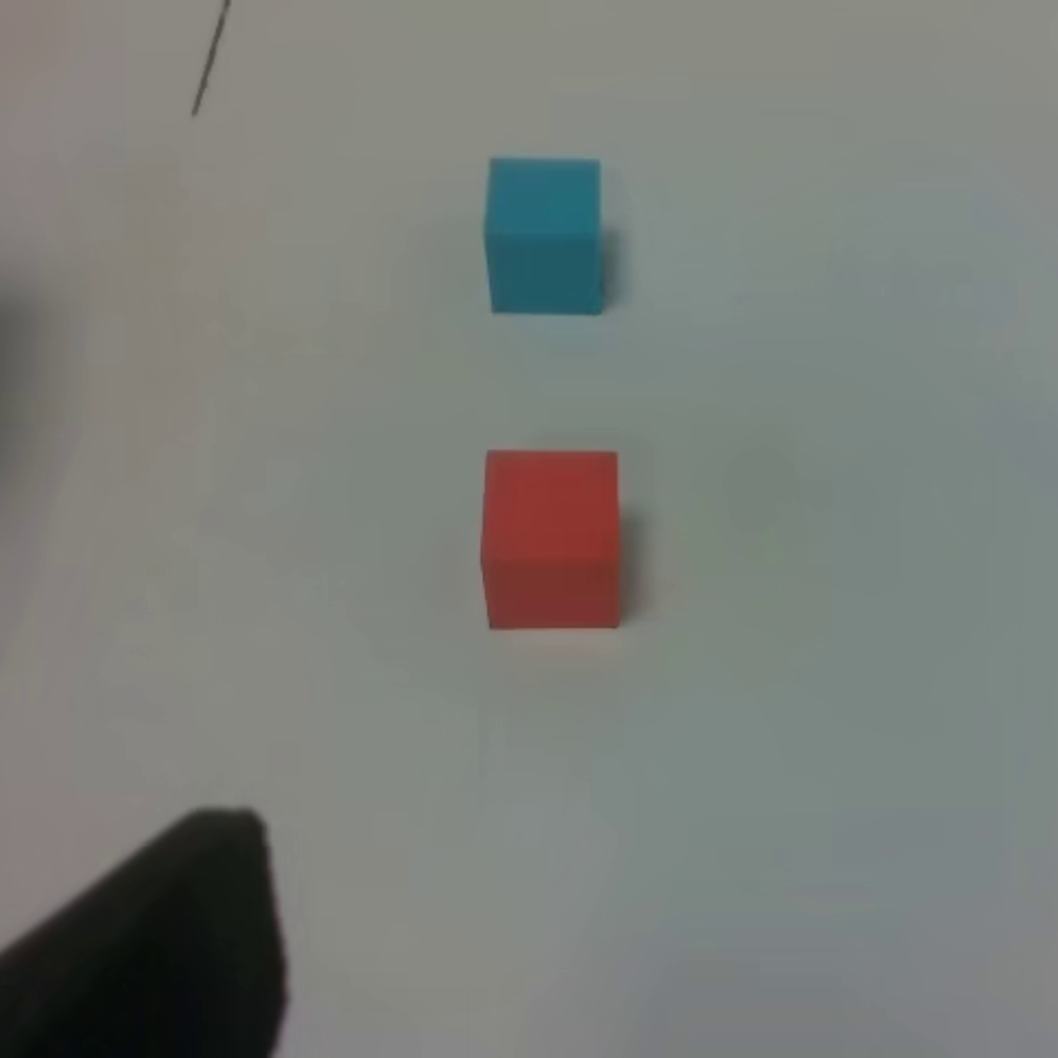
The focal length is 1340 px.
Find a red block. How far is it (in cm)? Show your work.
Location: (549, 549)
Endpoints: (549, 452), (549, 627)
Apparent span = 627 − 452 = 175 px
Actual span ≈ 5.4 cm
Distance = focal length × actual span / apparent span = 1340 × 5.4 / 175 = 41.3 cm
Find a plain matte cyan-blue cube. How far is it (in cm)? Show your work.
Location: (545, 199)
Endpoints: (544, 159), (544, 311)
Apparent span = 311 − 159 = 152 px
Actual span ≈ 5.4 cm
Distance = focal length × actual span / apparent span = 1340 × 5.4 / 152 = 47.6 cm
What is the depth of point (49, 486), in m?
0.44
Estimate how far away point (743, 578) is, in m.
0.43
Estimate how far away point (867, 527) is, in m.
0.45
